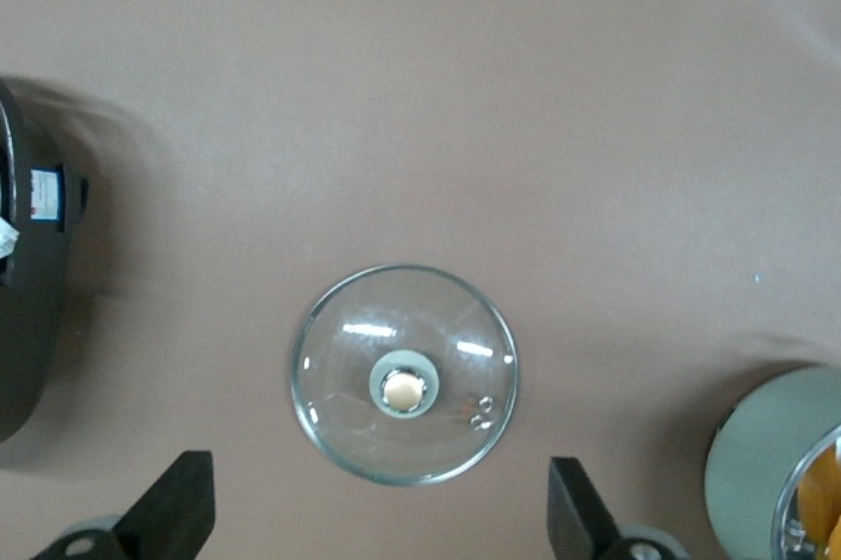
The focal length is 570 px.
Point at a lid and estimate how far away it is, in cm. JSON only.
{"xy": [405, 375], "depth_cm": 55.1}
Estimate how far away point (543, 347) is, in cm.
60.8
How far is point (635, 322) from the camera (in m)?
0.605
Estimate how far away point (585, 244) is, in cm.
60.0
